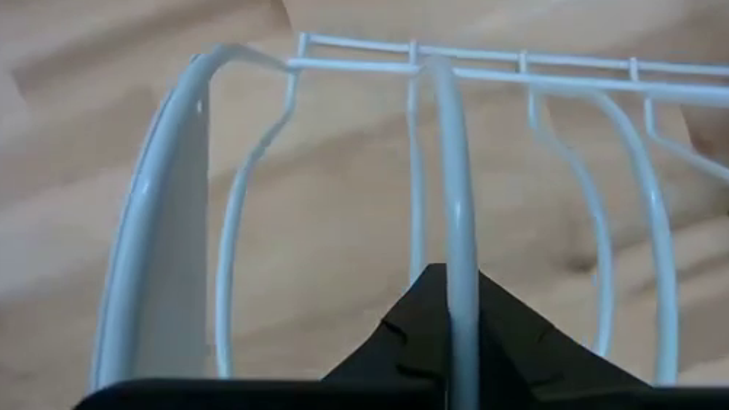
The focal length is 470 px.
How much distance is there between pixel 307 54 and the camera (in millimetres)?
312

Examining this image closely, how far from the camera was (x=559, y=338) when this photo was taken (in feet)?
0.222

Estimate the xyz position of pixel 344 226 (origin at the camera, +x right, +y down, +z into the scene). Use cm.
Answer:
(-1.3, 1.4, 32.1)

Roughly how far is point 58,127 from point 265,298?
18.2 centimetres

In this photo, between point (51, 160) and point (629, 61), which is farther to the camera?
point (51, 160)

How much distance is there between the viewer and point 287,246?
1.065 feet

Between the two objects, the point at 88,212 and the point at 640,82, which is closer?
the point at 640,82

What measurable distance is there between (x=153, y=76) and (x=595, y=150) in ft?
0.981

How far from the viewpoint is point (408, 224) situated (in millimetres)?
318

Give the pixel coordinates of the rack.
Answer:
(451, 252)

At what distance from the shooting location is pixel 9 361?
0.348 meters

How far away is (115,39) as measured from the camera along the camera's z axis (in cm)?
32.0

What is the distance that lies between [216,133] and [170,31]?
7.3 centimetres

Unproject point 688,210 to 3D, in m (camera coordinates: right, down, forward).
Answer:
(0.219, 0.003, 0.304)

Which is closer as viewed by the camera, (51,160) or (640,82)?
(640,82)

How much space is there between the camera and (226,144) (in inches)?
12.65

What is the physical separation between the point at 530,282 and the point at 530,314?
0.256m

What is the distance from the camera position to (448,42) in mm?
304
